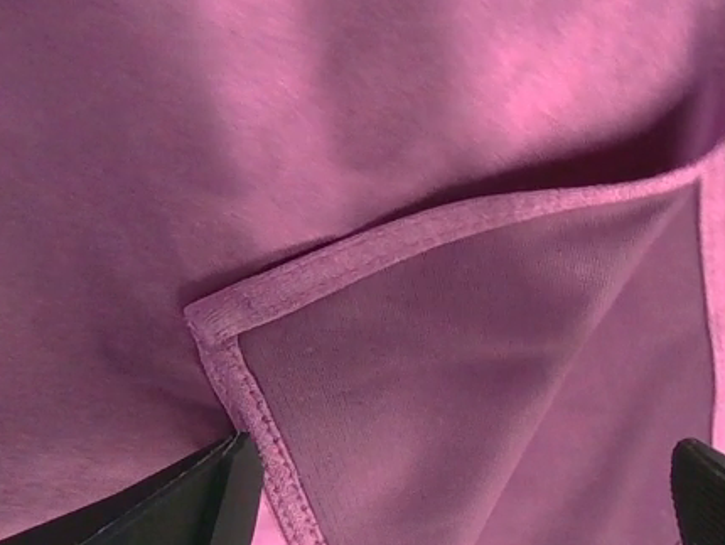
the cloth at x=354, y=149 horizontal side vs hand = Left.
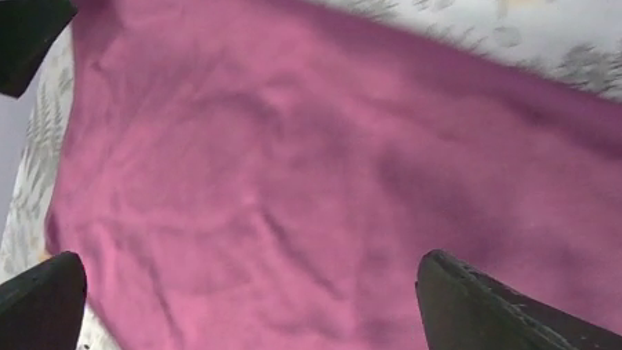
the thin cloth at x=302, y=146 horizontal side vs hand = Right.
